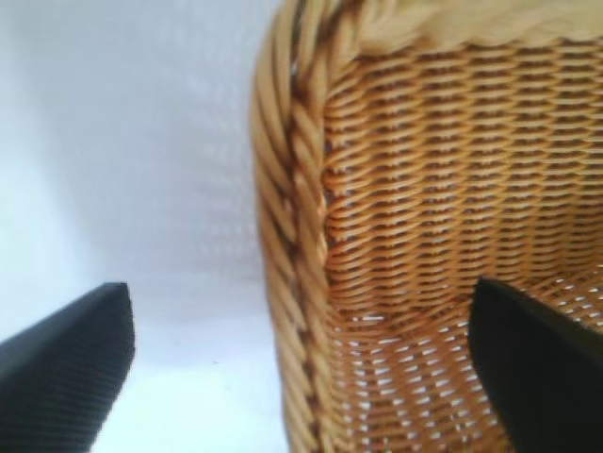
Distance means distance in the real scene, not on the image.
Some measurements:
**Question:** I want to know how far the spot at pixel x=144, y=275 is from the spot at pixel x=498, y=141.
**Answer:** 17 cm

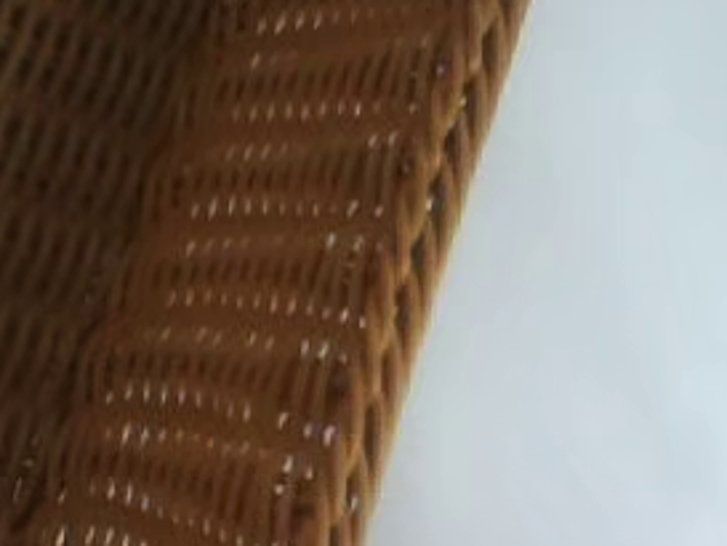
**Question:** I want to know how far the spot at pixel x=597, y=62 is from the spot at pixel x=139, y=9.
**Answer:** 16 cm

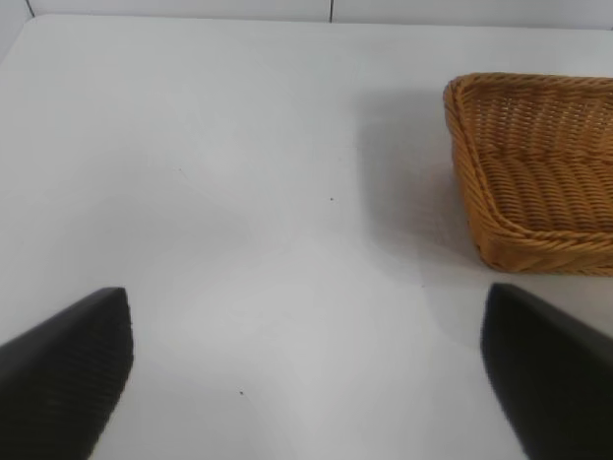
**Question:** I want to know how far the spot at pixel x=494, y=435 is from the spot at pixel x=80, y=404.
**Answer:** 33 cm

